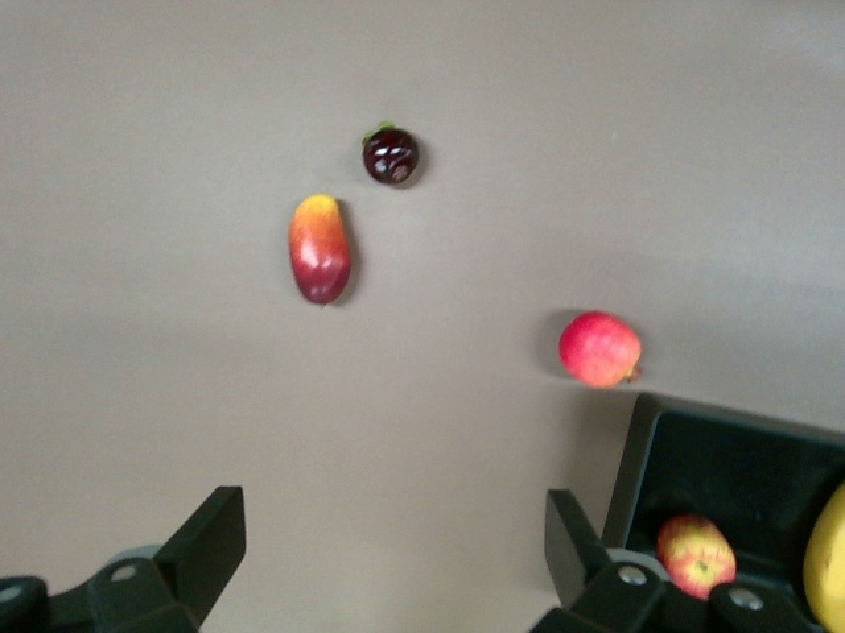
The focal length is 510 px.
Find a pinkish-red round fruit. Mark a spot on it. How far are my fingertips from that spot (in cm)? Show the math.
Where the fingertips would meet: pixel (394, 515), depth ≈ 16.4 cm
Pinkish-red round fruit: pixel (600, 348), depth ≈ 49.4 cm
Ahead = object depth - fingertip depth = 49.4 - 16.4 = 33.0 cm
Right of the fingertips ≈ 17.8 cm
Down from the fingertips ≈ -3.6 cm
Total distance = √(ahead² + right² + down²) = √(33.0² + 17.8² + (-3.6)²) = 37.7 cm
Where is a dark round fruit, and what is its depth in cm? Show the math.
Pixel: (390, 157)
Edge pixels: (370, 174), (410, 134)
Span in the image = √((410 - 370)² + (174 - 134)²) = 57 px
True span ≈ 5.9 cm
Depth = focal length · true span / span in the image = 510 · 5.9 / 57 = 52.8 cm
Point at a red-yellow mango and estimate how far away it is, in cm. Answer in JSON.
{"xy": [318, 247], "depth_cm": 55.0}
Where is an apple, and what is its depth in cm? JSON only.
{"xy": [695, 554], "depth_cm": 49.9}
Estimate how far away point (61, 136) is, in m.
0.647
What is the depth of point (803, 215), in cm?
51.5
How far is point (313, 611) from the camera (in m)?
0.660
